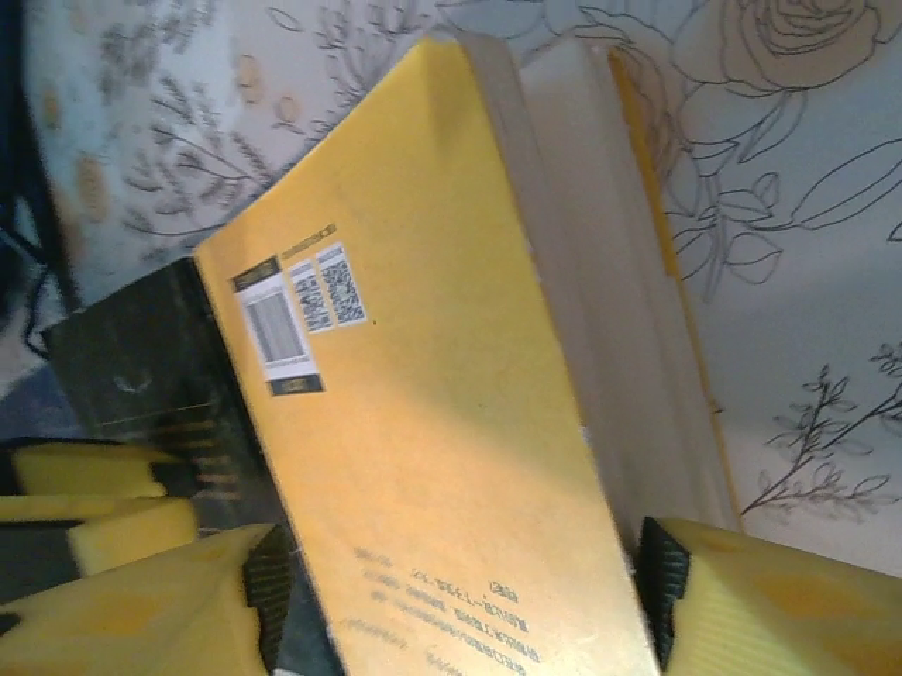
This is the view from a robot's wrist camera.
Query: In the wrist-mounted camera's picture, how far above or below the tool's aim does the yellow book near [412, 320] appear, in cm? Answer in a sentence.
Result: On the wrist cam picture, the yellow book near [412, 320] is away from where the fingers aim, vertically, by 2.2 centimetres up.
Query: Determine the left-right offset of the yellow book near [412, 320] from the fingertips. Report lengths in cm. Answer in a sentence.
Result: The horizontal offset in the image from the tool tip to the yellow book near [412, 320] is 1.1 centimetres to the left.
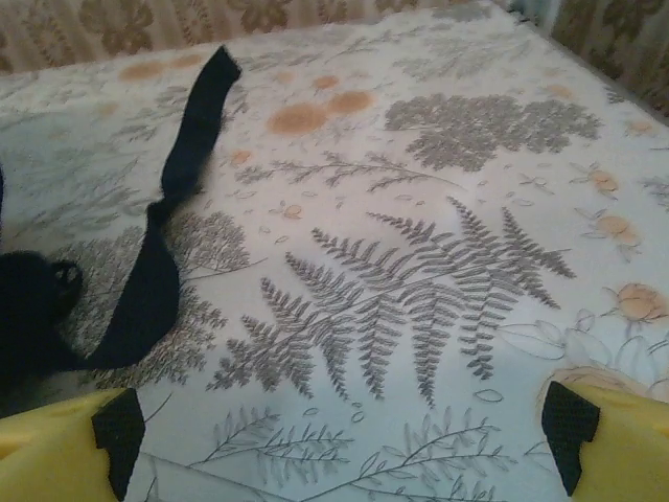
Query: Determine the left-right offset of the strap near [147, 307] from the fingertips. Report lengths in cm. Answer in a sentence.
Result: The horizontal offset in the image from the tool tip to the strap near [147, 307] is 7.8 centimetres to the left.
